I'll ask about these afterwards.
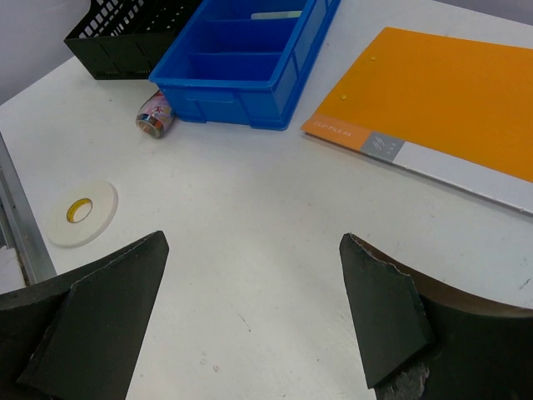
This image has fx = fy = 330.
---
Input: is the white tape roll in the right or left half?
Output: Left
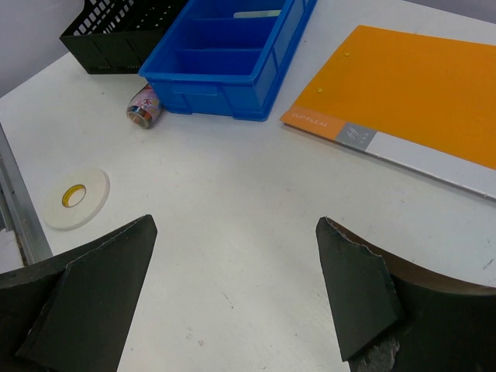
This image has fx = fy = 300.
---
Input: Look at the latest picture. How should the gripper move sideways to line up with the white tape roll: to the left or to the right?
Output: Left
